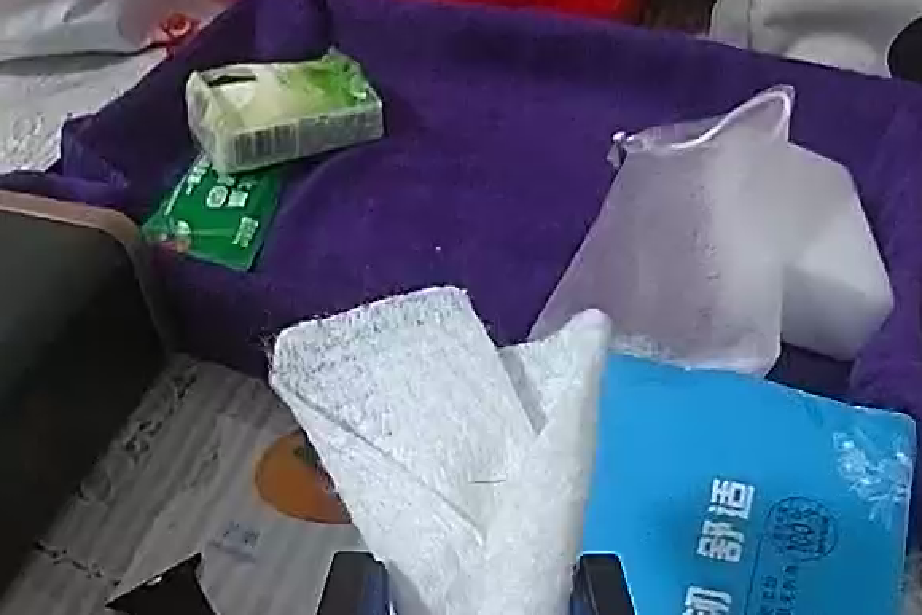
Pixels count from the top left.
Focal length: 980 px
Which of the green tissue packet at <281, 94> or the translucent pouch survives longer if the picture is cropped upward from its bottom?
the green tissue packet

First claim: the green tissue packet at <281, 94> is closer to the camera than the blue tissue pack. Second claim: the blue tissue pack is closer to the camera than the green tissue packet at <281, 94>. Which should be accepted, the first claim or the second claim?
the second claim

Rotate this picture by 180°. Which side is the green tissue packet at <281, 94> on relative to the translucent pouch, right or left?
right

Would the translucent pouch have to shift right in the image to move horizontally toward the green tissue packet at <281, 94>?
no

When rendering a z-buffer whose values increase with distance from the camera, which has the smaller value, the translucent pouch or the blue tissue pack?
the blue tissue pack

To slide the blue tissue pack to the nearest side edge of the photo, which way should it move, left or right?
right

